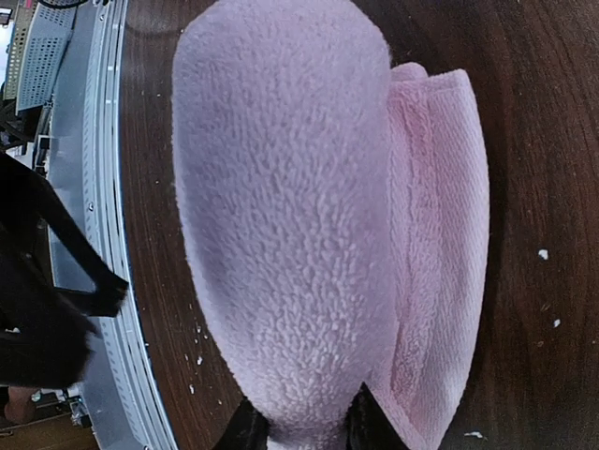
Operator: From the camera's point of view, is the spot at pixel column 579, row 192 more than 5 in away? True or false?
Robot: False
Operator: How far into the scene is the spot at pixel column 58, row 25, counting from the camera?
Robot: 47.3 cm.
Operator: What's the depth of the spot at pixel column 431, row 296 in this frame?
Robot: It's 8.6 cm away.
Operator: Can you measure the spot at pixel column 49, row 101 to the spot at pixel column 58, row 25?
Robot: That's roughly 23.4 cm.
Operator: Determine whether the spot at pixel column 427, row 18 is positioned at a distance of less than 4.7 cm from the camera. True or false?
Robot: False
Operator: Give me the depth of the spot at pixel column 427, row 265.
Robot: It's about 8.6 cm away.
